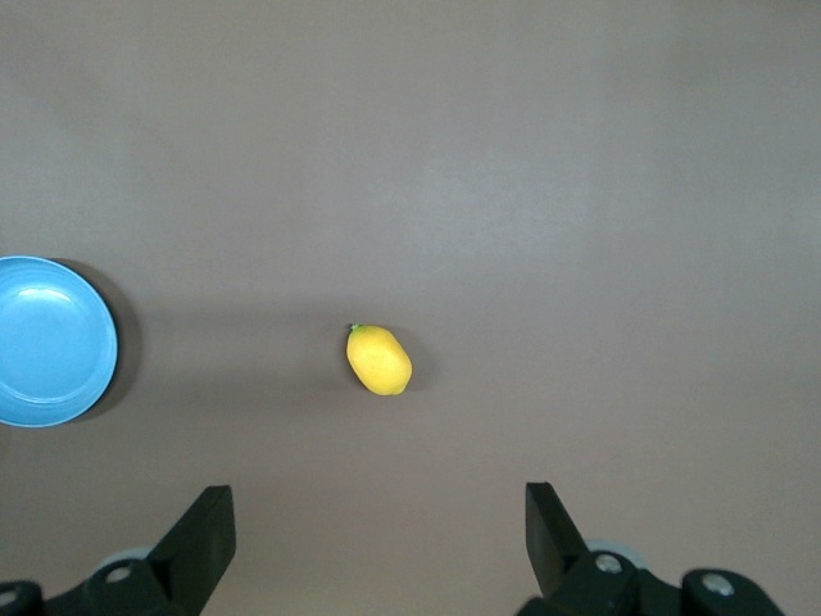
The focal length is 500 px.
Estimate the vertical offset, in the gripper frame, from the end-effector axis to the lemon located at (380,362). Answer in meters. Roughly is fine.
0.04 m down
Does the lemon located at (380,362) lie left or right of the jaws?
left
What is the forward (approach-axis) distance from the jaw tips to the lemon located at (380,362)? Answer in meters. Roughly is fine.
about 0.38 m
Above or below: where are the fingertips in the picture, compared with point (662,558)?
above
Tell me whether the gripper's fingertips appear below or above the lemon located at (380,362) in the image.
below
